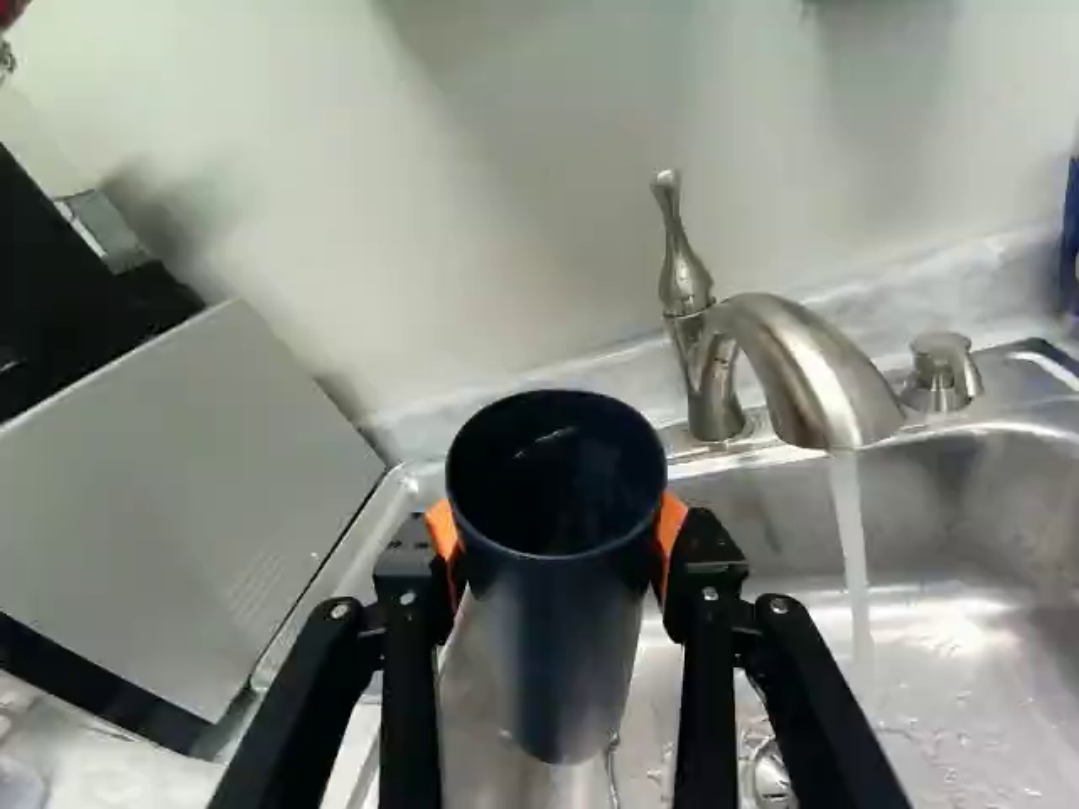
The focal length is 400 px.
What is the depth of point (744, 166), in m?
0.385
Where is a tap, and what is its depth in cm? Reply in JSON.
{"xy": [810, 364], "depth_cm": 18.6}
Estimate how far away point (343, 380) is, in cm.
61.9
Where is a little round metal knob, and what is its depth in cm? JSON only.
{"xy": [941, 371], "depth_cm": 34.9}
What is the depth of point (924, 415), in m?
0.367
